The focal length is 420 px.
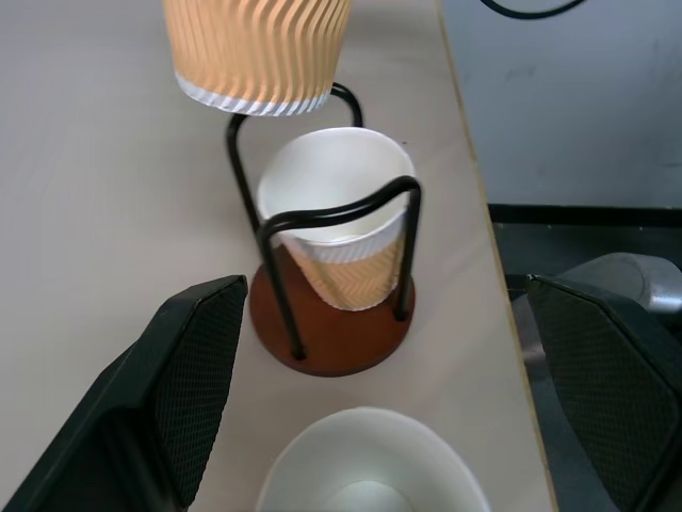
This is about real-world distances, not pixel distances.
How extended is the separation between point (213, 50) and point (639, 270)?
0.412m

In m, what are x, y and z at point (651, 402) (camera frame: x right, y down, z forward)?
(0.047, 0.022, 0.063)

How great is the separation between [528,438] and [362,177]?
0.540ft

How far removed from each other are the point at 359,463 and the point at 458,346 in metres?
0.100

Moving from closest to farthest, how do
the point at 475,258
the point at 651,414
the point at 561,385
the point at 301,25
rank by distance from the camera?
the point at 651,414 < the point at 561,385 < the point at 301,25 < the point at 475,258

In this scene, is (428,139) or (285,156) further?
(428,139)

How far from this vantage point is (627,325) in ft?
0.232

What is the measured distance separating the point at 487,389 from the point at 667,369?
187mm

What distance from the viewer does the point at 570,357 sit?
0.278 feet

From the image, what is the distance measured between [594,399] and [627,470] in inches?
0.49

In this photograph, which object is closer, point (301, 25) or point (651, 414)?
point (651, 414)

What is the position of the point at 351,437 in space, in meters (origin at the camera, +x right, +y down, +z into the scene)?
(0.004, 0.069, 0.160)

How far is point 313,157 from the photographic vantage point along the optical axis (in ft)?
0.721

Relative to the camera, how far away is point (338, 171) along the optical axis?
0.224 meters

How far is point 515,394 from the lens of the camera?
234 millimetres

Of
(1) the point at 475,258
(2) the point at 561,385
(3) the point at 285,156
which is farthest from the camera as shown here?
(1) the point at 475,258

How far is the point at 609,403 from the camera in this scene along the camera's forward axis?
0.237 ft

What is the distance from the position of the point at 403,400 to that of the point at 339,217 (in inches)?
5.06

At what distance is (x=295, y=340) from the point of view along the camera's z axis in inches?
8.81

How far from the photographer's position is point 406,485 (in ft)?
0.606

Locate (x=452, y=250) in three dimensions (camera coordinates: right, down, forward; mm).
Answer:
(77, -5, 290)

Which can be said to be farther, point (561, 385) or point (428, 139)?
point (428, 139)

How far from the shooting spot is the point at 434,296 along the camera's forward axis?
270 mm
